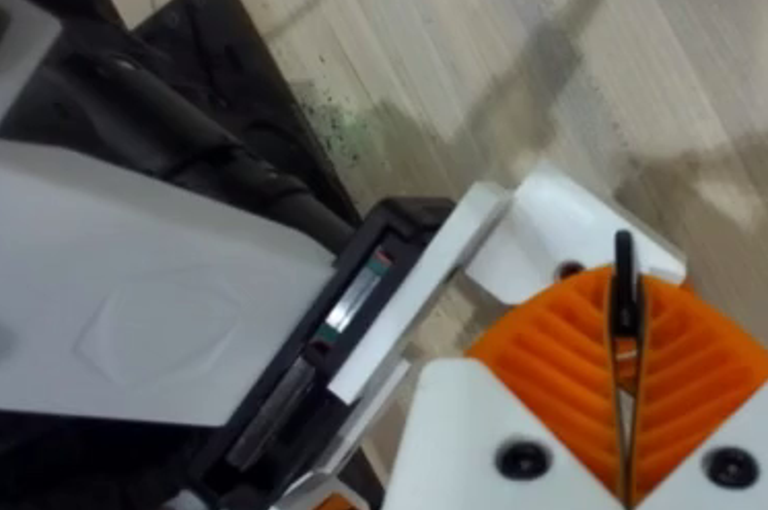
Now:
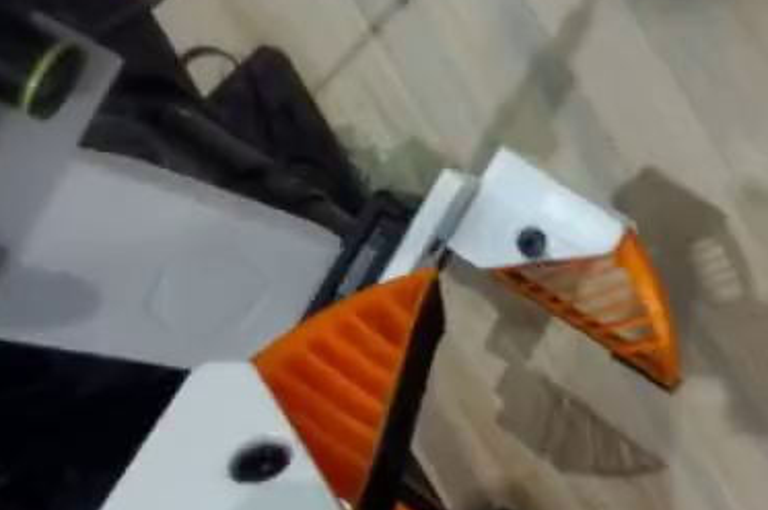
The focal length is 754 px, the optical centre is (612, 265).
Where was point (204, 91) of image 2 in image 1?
[131, 24]
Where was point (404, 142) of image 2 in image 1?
[373, 106]
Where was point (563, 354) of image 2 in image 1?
hidden
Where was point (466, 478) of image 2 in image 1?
hidden
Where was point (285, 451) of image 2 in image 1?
on the gripper
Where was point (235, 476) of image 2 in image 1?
on the gripper
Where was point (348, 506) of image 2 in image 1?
on the gripper
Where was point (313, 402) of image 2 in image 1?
on the gripper
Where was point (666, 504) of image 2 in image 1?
out of view
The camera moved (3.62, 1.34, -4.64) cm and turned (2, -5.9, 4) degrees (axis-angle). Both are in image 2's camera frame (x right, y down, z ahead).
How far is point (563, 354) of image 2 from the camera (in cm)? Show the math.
In image 1: hidden, so can't triangulate
Estimated depth ≈ 44.7 cm
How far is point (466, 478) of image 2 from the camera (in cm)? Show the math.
In image 1: hidden, so can't triangulate
Estimated depth ≈ 47.8 cm
